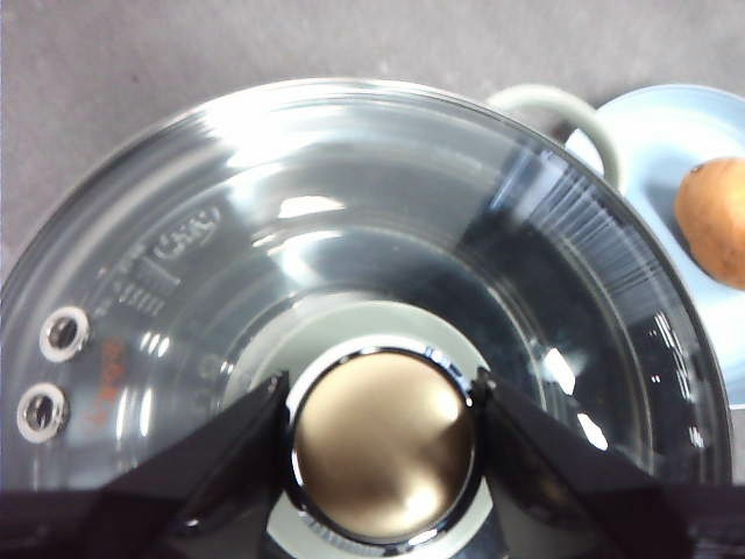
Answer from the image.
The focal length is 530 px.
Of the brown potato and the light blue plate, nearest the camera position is the brown potato.
